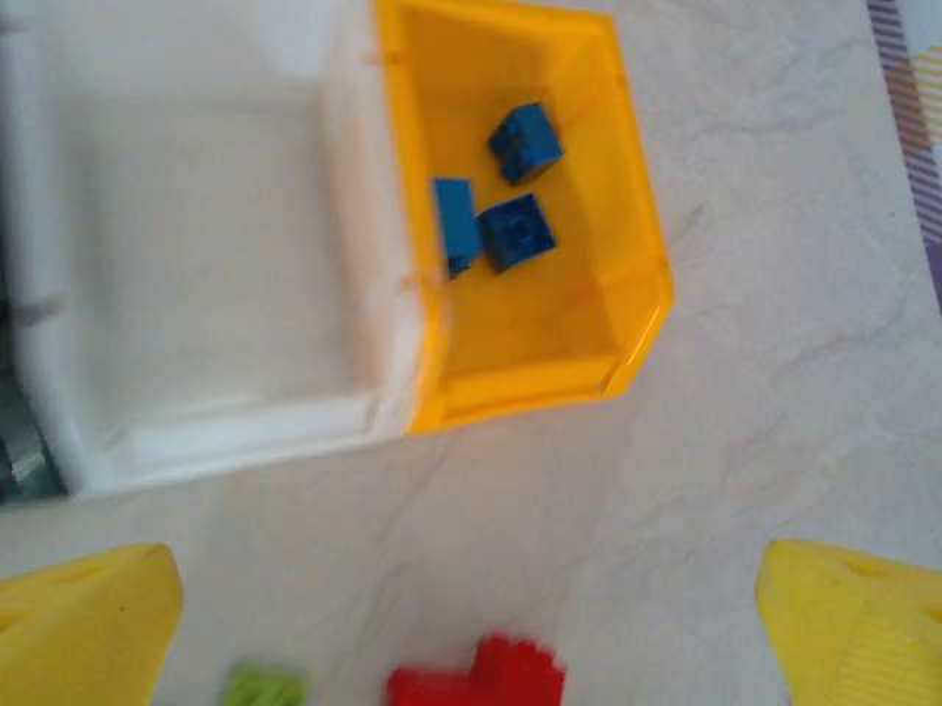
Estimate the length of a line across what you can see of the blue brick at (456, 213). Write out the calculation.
Physical size ≈ 4.2 cm
Edge pixels: (450, 180), (467, 268)
Size in the image = √((467 − 450)² + (268 − 180)²) = 90 px
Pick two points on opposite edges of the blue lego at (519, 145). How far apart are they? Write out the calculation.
Physical size ≈ 3.3 cm
Edge pixels: (497, 157), (552, 130)
Size in the image = √((552 − 497)² + (157 − 130)²) = 61 px
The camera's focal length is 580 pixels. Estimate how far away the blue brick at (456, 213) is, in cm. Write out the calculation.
Distance = focal length × physical size ÷ size in the image = 580 × 4.2 ÷ 90 = 27.1 cm
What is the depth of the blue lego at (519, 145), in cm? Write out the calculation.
Distance = focal length × physical size ÷ size in the image = 580 × 3.3 ÷ 61 = 31.4 cm
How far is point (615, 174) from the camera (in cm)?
27.4
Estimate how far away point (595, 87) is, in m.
0.276
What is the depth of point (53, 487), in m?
0.194
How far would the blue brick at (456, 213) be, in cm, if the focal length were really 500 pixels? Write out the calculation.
Distance = focal length × physical size ÷ size in the image = 500 × 4.2 ÷ 90 = 23.3 cm
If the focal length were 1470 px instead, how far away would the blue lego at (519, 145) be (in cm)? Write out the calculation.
Distance = focal length × physical size ÷ size in the image = 1470 × 3.3 ÷ 61 = 79.5 cm
